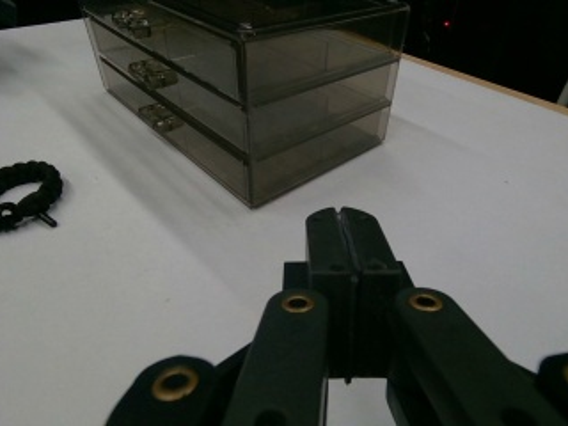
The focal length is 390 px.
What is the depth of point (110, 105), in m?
0.34
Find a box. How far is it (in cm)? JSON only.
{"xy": [256, 78], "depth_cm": 19.1}
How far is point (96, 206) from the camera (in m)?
0.24
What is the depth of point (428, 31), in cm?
192.1
